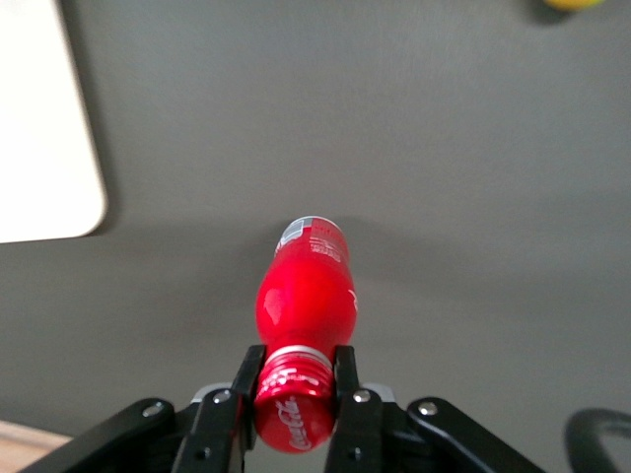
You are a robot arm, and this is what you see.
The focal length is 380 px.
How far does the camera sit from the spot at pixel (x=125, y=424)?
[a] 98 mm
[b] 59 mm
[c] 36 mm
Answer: a
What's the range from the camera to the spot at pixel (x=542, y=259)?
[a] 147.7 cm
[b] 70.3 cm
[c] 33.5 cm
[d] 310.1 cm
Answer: c
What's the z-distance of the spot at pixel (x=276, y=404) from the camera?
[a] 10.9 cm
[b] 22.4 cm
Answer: a
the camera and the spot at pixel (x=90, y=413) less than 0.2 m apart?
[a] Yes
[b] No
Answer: b
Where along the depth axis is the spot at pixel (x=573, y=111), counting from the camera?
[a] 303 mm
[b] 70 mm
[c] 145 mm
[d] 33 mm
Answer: a
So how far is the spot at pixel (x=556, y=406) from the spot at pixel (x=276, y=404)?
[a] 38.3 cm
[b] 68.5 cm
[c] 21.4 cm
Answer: a
